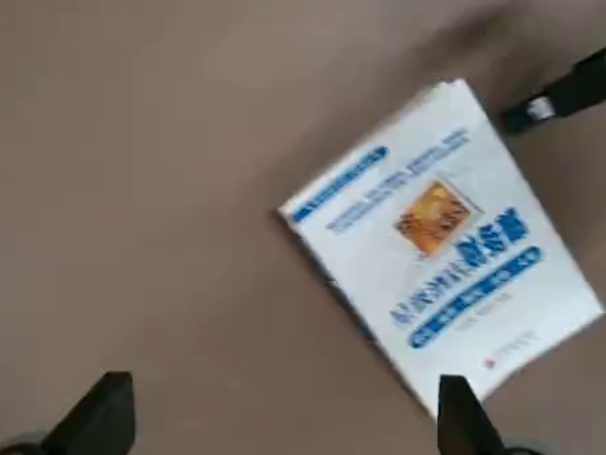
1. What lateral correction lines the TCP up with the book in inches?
right: 3.6 in
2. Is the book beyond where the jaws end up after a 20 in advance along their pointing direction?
nope
